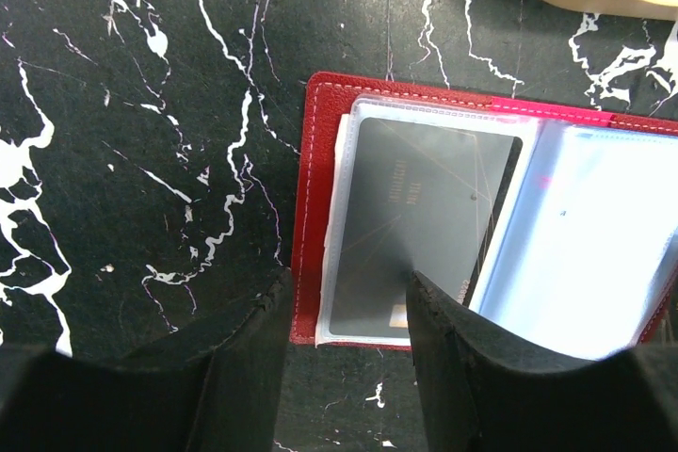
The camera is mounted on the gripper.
Operator: Figure out the distance from the fingertips to the dark red card holder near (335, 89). Measure in m. Round it. Leave out the unit.
Robot: 0.07
